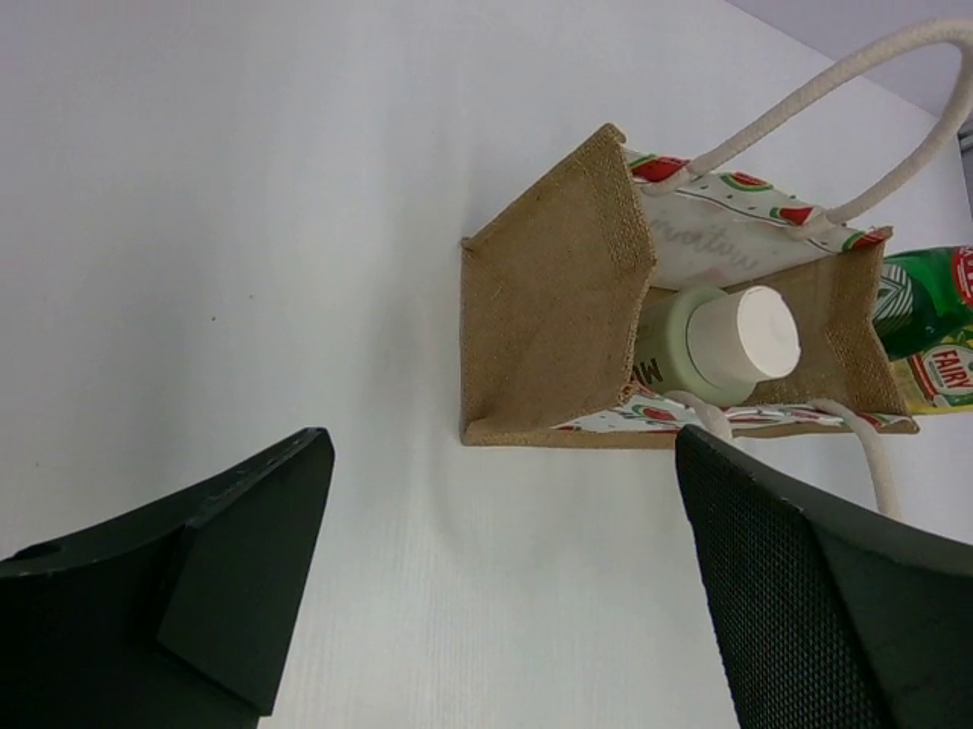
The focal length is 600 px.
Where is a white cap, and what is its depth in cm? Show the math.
Position in the image: (741, 334)
Edges: (691, 356), (793, 324)
Size in the image = sqrt((793 - 691)^2 + (356 - 324)^2) = 107 px
Actual size ≈ 5.5 cm
Distance = focal length * actual size / size in the image = 600 * 5.5 / 107 = 30.8 cm
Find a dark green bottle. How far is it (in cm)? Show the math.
Position in the image: (923, 302)
Edges: (922, 251), (922, 350)
Size in the image = 350 - 251 = 99 px
Actual size ≈ 7.4 cm
Distance = focal length * actual size / size in the image = 600 * 7.4 / 99 = 44.8 cm
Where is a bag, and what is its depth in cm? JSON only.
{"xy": [558, 274], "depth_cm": 30.2}
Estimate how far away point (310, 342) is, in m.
0.351
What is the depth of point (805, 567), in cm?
8.1
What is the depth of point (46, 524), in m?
0.278
